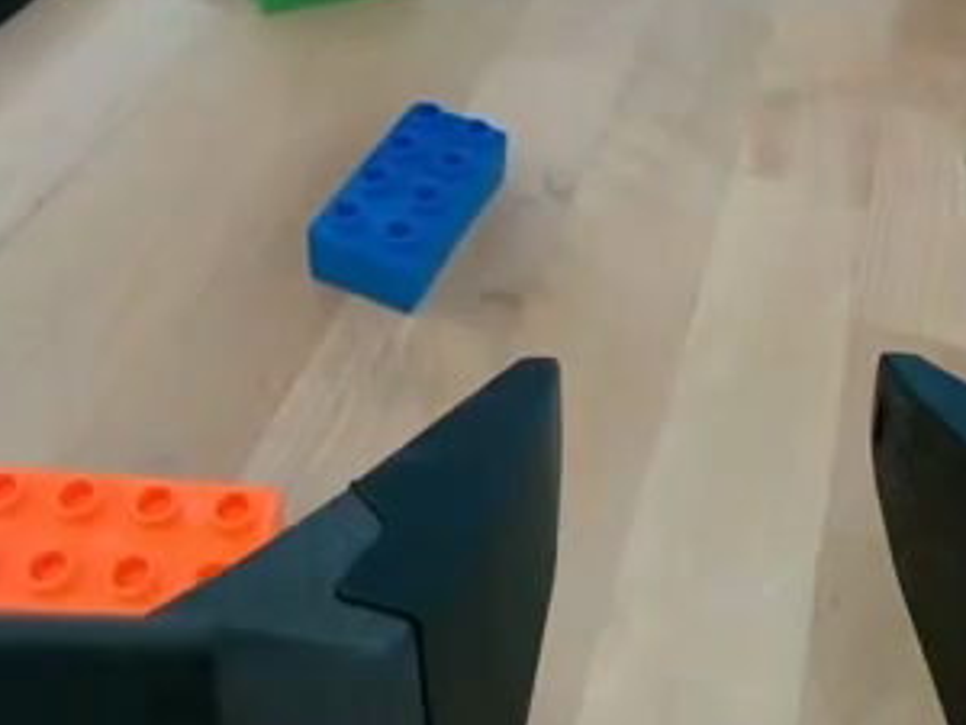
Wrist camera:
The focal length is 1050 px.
If the picture were rotated 270 degrees clockwise, would the orange block seen at (69, 546) appear above or below the blue block seen at (391, 227)? -> Below.
Which word wrongly describes where the blue block seen at (391, 227) is relative to the orange block seen at (69, 546), left or right? -> Left.
Reading the image from its top edge downward, does the blue block seen at (391, 227) come before the orange block seen at (69, 546)? -> Yes.
